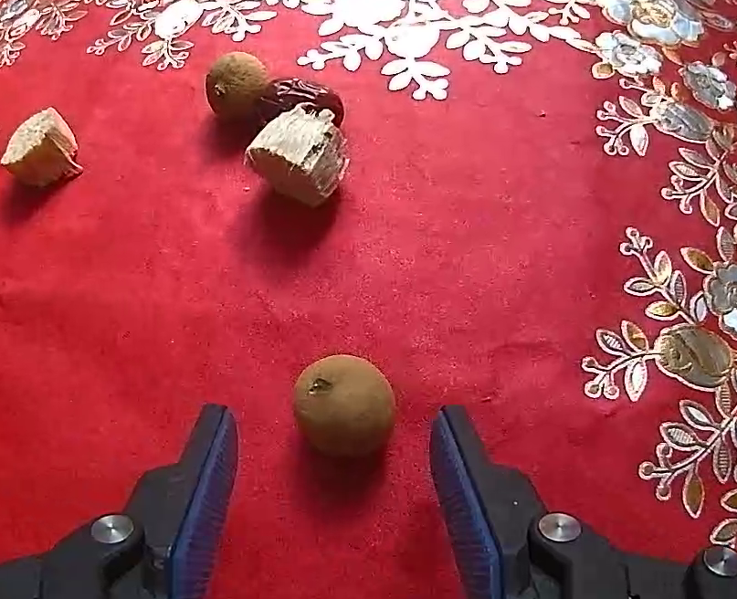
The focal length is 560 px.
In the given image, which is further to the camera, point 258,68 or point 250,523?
point 258,68

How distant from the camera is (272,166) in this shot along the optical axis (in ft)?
0.529

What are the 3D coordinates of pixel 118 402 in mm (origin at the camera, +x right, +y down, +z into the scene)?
(-72, 30, 150)

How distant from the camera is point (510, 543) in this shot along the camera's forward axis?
0.078m

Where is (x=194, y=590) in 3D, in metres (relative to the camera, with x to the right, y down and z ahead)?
(-0.026, 0.045, 0.075)

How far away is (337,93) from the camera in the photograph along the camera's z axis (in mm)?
196

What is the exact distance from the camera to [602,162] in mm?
176

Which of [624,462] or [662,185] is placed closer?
[624,462]

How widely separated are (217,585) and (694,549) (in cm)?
12.6

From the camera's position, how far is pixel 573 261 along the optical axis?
0.161 m

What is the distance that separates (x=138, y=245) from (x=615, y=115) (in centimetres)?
17.4

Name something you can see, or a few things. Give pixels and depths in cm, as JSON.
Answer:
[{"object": "date", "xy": [311, 99], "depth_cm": 17.3}, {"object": "beige chunk", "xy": [300, 156], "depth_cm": 15.4}, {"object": "tan longan", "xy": [345, 404], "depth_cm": 12.6}]

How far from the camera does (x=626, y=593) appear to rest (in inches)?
2.58

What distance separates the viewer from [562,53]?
0.199m

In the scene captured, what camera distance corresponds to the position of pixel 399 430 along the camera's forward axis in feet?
0.470

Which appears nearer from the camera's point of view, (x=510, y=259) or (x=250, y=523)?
(x=250, y=523)

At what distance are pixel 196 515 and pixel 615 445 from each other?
0.353 feet

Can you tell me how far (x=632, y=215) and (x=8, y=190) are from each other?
0.754 feet
